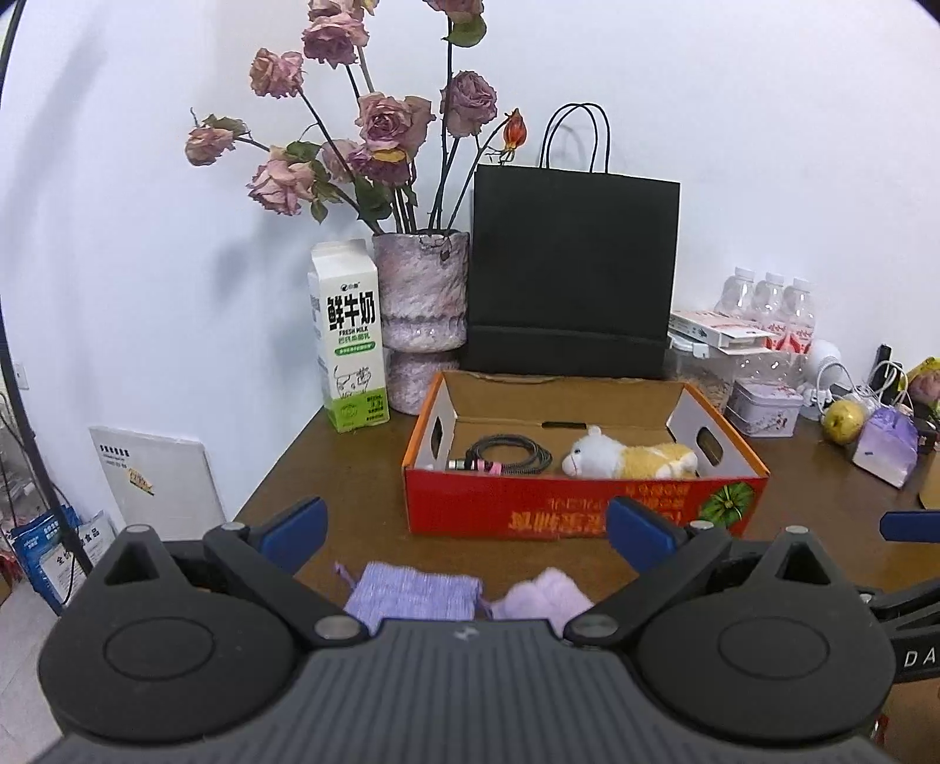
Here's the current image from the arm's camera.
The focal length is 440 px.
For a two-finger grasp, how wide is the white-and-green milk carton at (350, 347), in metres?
0.078 m, roughly.
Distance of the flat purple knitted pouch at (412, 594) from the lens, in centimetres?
Around 29.4 cm.
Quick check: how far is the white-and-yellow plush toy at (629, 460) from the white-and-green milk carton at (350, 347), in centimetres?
I get 33.2 cm.
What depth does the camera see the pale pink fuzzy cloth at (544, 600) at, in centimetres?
Looks like 24.9 cm.
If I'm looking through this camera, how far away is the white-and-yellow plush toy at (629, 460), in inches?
14.9 in from the camera.
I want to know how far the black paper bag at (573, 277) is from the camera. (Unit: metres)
Depth: 0.499 m.
